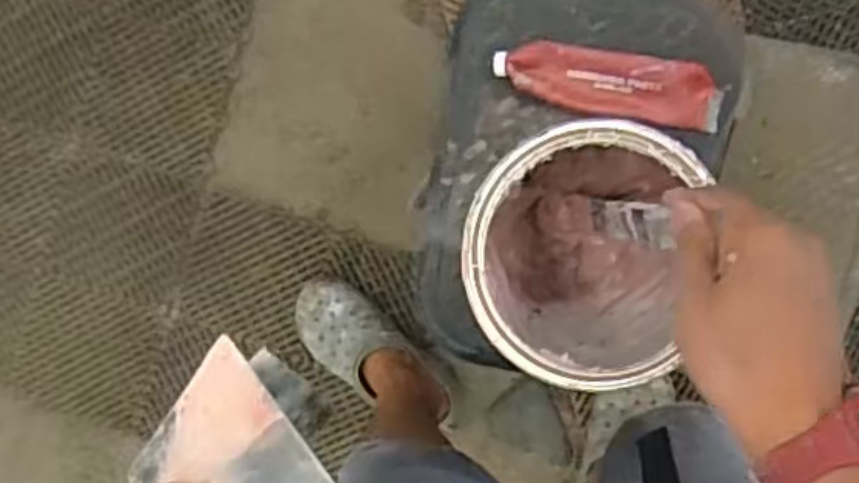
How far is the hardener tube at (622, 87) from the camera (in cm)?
73.3
